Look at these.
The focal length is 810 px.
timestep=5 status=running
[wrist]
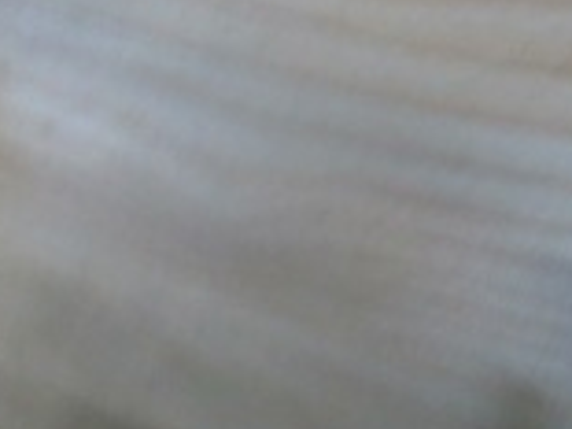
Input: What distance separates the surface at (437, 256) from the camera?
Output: Maybe 0.123 m.
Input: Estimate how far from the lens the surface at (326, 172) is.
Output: Looks like 0.128 m.
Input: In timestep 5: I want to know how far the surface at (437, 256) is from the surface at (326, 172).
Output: Estimated: 0.022 m.
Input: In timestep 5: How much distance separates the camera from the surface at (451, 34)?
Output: The camera is 0.138 m from the surface at (451, 34).
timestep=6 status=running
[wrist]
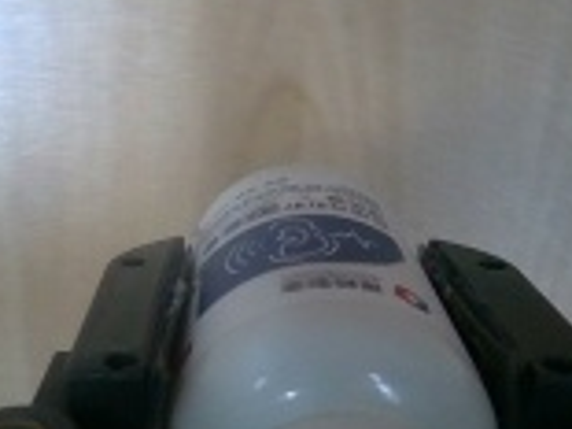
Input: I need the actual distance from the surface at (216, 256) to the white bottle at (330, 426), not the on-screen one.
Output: 0.030 m
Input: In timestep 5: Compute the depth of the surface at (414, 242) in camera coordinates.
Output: Somewhere near 0.124 m.
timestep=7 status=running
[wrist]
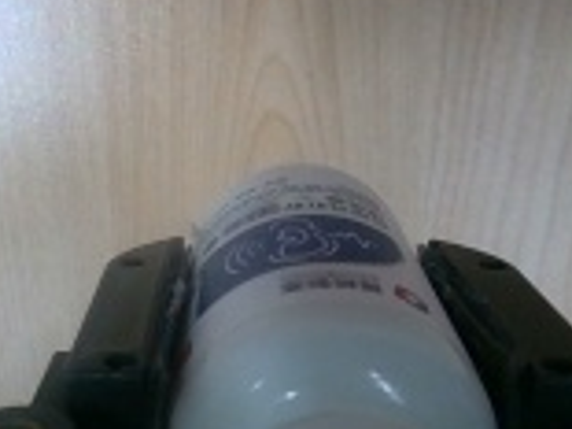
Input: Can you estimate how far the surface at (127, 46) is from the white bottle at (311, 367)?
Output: Roughly 0.158 m.
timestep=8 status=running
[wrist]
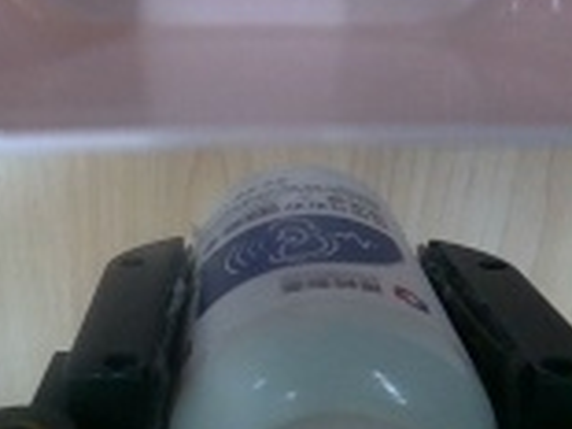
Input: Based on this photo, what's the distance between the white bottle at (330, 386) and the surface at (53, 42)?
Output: It comes to 0.181 m.
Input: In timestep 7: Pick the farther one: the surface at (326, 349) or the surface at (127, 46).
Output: Farther: the surface at (127, 46)
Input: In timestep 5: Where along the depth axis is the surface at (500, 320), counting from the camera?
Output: It's roughly 0.120 m from the lens.
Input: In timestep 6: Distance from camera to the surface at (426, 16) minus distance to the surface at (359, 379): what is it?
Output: About 0.062 m.
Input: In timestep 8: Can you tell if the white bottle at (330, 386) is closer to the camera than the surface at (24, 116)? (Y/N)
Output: Y
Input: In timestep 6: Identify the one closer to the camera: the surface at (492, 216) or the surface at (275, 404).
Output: It's the surface at (275, 404).
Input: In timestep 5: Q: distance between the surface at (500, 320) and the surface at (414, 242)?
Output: Looks like 0.017 m.
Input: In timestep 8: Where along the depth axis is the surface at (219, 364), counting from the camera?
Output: Maybe 0.075 m.
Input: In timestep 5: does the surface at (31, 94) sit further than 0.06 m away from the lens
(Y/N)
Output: Y
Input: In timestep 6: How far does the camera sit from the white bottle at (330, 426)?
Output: It's roughly 0.068 m from the lens.
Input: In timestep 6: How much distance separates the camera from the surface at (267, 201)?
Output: It's 0.097 m away.
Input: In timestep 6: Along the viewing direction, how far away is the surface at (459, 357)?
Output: Maybe 0.078 m.
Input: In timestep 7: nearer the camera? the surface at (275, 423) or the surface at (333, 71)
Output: Closer: the surface at (275, 423)
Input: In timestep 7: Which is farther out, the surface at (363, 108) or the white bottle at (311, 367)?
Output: The surface at (363, 108), it's more distant.
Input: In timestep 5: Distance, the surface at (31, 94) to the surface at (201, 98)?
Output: I'd say 0.028 m.
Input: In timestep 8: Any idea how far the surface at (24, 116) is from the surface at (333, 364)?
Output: The distance is about 0.082 m.
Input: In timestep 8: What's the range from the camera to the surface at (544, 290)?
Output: Approximately 0.289 m.
